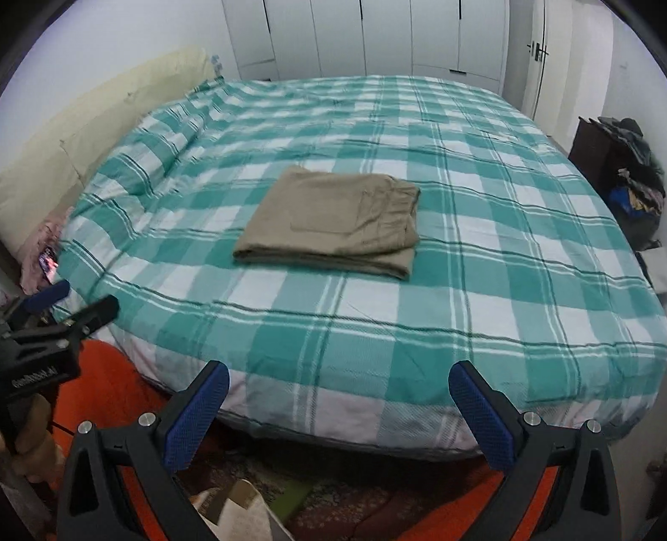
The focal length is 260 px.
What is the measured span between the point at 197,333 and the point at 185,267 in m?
0.176

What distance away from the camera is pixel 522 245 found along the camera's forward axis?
1.255 ft

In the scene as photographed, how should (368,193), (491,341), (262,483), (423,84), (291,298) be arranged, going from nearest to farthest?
(491,341), (291,298), (368,193), (262,483), (423,84)

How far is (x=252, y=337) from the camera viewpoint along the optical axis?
31.2cm

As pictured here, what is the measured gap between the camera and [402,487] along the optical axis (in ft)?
1.667

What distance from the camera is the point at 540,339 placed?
26.3 centimetres

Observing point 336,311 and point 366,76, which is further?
point 366,76

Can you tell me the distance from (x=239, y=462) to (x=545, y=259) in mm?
923

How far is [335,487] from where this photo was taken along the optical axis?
1.735ft

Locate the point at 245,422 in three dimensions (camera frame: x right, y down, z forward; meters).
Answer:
(-0.124, 0.211, 0.304)

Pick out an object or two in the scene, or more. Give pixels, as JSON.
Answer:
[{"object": "dark cabinet", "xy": [593, 153]}]

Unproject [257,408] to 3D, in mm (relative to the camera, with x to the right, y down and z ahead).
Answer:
(-98, 174, 286)

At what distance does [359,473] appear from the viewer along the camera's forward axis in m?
0.551

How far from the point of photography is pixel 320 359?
0.924 ft

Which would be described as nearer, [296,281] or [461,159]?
[296,281]

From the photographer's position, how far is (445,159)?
1.856 feet

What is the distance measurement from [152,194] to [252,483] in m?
0.943

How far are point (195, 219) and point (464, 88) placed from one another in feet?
4.976
